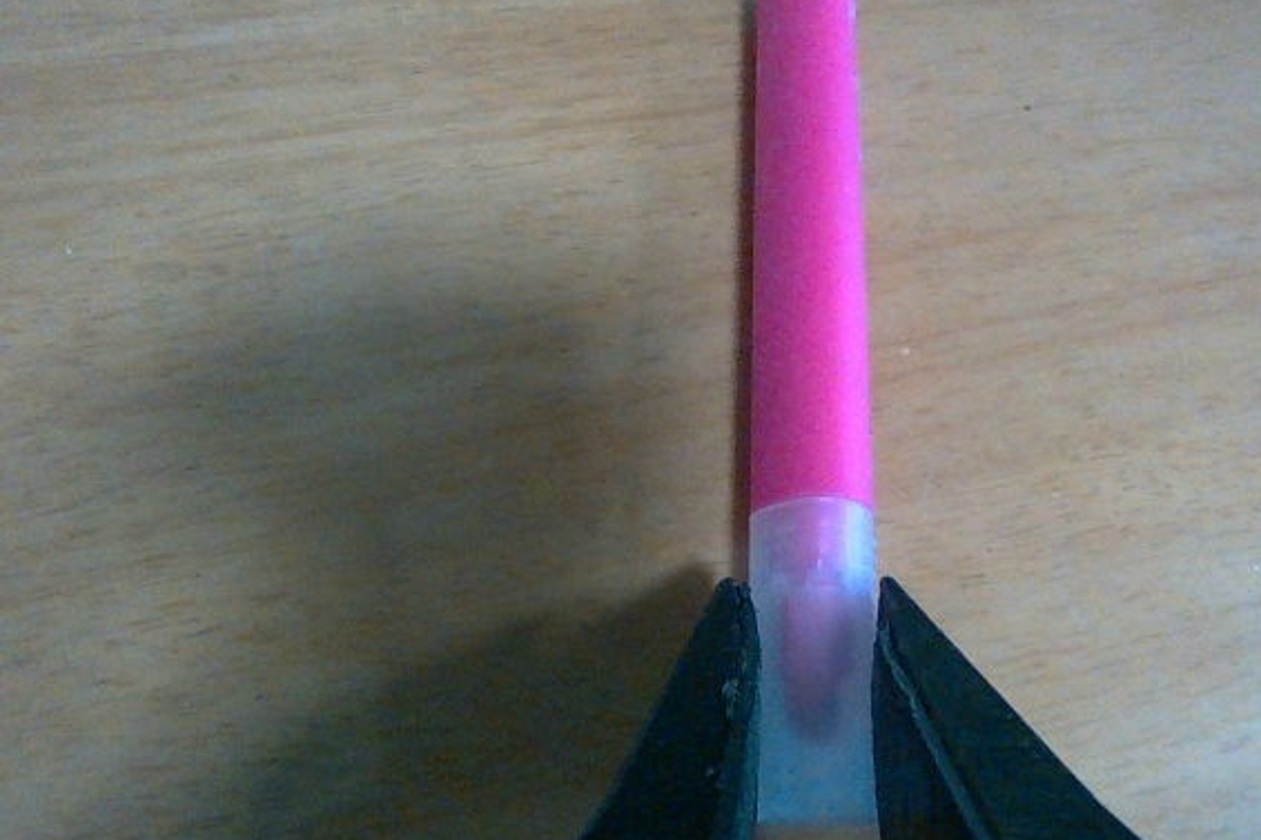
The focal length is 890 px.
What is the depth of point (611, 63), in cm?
14.1
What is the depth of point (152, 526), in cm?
10.2
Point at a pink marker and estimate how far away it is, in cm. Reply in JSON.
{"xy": [809, 533], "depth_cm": 10.3}
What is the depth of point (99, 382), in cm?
10.7
